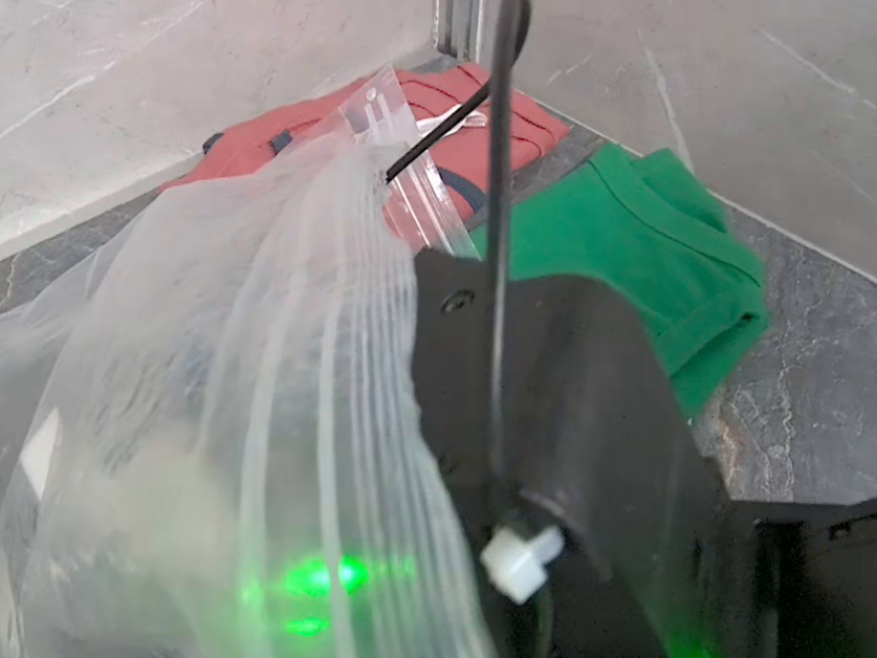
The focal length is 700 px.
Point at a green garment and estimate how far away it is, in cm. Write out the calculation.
Pixel: (626, 224)
Endpoints: (554, 184), (752, 343)
Size in the image = √((752 − 554)² + (343 − 184)²) = 254 px
True size ≈ 17.1 cm
Depth = focal length × true size / size in the image = 700 × 17.1 / 254 = 47.1 cm
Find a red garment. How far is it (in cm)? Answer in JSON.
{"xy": [248, 137], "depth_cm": 56.1}
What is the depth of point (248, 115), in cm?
63.3
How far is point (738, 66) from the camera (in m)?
0.555
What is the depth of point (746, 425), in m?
0.392
